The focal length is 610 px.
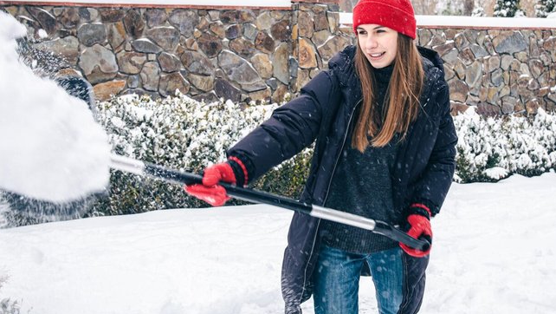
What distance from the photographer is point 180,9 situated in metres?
7.92

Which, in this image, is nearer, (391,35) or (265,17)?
(391,35)

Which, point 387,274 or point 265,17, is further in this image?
point 265,17

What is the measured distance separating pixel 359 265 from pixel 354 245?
0.12m

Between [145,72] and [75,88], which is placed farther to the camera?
[145,72]

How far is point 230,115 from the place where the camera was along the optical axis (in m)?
6.29

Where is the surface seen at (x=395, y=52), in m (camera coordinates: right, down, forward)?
(0.44, -0.39, 2.27)

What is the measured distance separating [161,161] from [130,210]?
0.51 metres

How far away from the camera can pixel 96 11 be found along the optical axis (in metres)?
7.54

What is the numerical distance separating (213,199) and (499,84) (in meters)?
8.58

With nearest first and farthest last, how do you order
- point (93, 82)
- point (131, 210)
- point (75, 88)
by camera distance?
point (75, 88) → point (131, 210) → point (93, 82)

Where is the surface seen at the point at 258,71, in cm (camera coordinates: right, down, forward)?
(-26, -114, 821)

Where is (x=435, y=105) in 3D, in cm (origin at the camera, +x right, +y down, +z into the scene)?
(59, -19, 229)

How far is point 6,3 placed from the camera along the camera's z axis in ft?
23.6

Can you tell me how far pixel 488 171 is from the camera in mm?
7175

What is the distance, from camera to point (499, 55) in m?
9.40

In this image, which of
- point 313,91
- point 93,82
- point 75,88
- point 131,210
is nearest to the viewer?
point 313,91

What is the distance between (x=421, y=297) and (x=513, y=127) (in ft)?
19.8

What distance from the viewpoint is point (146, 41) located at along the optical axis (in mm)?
7814

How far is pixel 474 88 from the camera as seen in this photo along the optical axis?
9.30 m

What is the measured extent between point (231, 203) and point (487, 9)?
1998cm

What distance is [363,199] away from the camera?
227 cm

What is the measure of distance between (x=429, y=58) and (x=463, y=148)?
4.79 metres
